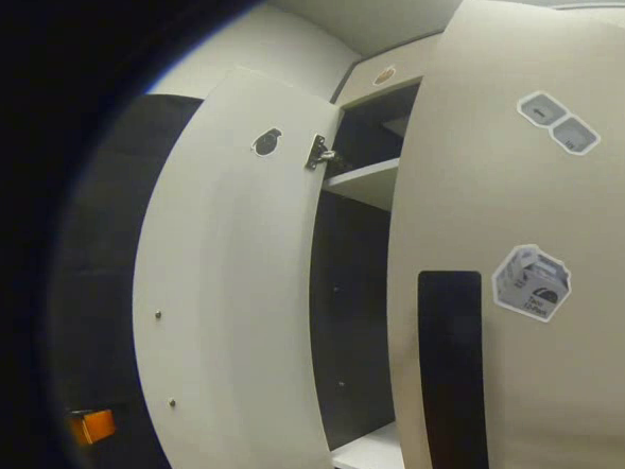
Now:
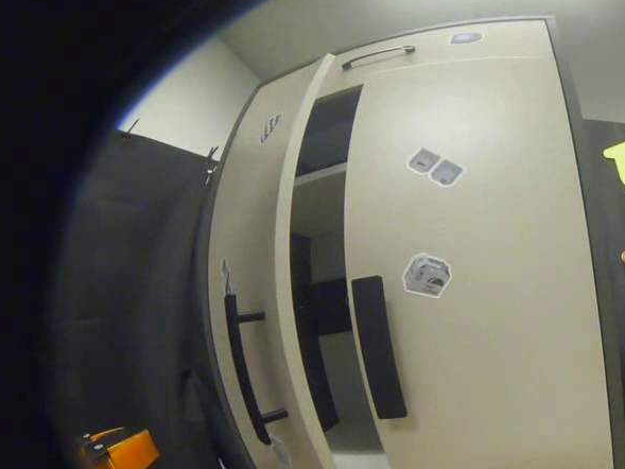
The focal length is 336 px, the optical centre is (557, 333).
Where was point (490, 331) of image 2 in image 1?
[599, 357]
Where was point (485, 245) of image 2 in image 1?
[608, 255]
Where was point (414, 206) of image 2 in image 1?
[528, 199]
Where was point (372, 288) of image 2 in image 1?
[469, 288]
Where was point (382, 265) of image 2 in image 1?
[485, 263]
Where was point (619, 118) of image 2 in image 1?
out of view
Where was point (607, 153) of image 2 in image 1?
out of view
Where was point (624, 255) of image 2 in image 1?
out of view
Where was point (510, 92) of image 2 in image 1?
out of view
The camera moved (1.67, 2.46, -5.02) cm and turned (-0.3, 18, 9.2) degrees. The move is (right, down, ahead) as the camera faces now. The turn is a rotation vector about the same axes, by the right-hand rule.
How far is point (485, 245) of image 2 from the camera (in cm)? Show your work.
In image 1: (608, 255)
Lens distortion: too large to triangulate
Estimated depth ≈ 32.2 cm
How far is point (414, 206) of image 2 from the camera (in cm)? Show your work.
In image 1: (528, 199)
Lens distortion: too large to triangulate
Estimated depth ≈ 30.7 cm
